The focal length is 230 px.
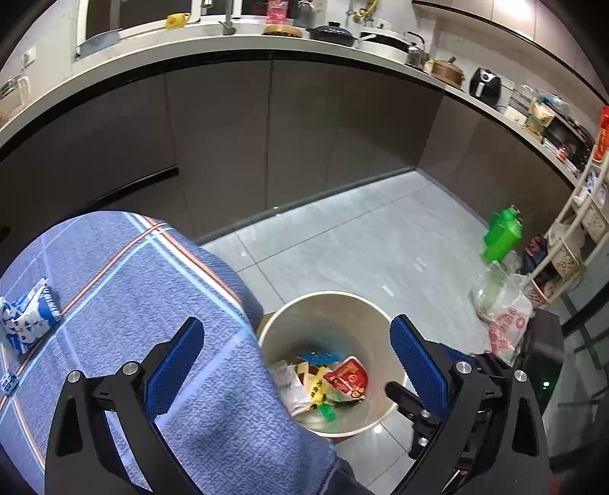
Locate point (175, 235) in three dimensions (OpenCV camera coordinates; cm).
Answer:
(-13.8, -2.2, 23.6)

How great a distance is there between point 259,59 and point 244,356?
771 mm

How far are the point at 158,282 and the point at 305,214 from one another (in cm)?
98.9

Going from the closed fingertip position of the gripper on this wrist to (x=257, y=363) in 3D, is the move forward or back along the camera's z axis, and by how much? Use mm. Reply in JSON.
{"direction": "forward", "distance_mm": 33}

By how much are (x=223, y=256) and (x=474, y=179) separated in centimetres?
169.1

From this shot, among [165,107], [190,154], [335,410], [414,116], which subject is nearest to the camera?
[335,410]

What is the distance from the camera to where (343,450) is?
1.698 feet

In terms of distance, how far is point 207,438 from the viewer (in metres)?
0.117

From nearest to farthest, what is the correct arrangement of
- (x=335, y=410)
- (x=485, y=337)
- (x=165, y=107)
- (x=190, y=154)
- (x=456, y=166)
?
(x=335, y=410), (x=165, y=107), (x=190, y=154), (x=485, y=337), (x=456, y=166)

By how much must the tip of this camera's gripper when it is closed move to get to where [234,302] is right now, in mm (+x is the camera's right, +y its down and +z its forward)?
(-56, 5, 65)

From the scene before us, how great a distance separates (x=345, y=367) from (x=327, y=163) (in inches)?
36.80

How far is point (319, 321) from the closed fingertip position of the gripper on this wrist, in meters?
0.253

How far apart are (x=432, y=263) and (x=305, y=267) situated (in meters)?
0.652

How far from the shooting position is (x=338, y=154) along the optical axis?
104.3cm

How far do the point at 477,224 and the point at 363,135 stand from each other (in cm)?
106.9

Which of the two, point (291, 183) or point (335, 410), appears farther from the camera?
point (291, 183)

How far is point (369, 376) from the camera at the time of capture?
1.139 ft

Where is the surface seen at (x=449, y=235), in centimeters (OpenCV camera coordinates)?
(90.8, -12.2, 119.5)

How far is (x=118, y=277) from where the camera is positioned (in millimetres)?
191

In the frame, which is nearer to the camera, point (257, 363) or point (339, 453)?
point (257, 363)

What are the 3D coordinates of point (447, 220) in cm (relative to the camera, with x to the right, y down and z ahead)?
(96.1, -22.8, 128.3)

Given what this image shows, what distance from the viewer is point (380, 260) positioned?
3.301 ft

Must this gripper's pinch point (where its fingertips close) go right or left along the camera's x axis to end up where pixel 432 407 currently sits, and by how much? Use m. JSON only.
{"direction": "right", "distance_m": 0.047}

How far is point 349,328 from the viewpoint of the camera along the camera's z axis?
0.364 meters

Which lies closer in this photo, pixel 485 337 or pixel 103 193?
pixel 103 193

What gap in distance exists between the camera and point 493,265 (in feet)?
3.082

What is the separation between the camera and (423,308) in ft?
2.833
